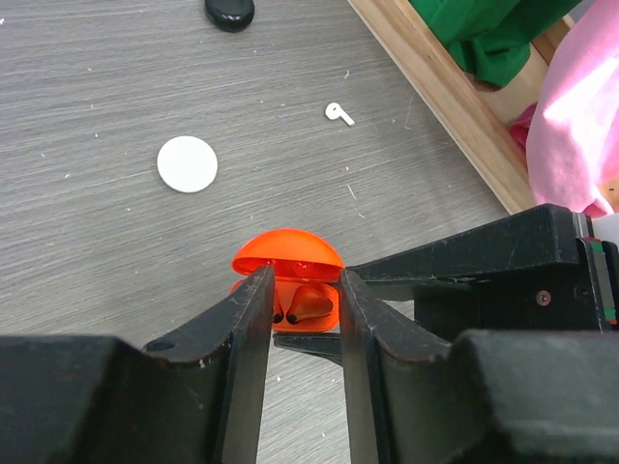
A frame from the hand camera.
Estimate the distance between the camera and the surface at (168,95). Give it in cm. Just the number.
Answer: 34.6
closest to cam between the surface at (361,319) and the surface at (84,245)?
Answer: surface at (361,319)
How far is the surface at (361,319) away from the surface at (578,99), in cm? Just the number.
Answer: 28.7
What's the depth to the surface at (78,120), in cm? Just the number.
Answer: 31.6
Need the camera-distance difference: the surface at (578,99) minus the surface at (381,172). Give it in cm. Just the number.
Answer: -12.1
